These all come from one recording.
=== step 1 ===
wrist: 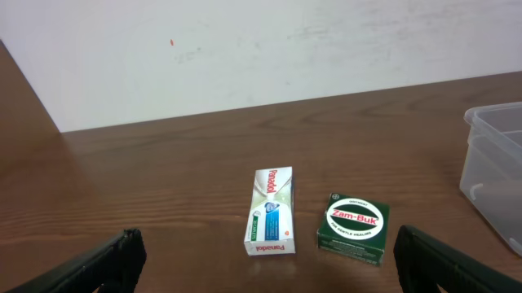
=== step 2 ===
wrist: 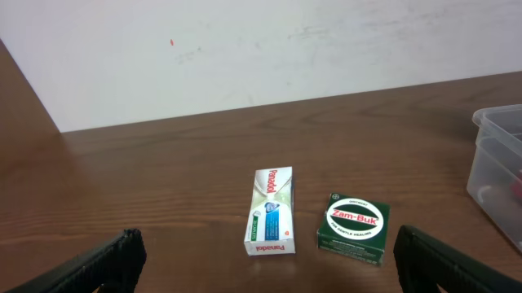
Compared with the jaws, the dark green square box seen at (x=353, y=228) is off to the right.
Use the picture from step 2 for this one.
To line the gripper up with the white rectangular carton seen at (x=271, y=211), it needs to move one centimetre right.
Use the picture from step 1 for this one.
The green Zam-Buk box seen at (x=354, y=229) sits nineteen centimetres from the gripper's fingertips.
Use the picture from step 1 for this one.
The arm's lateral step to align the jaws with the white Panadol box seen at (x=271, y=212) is one centimetre right.
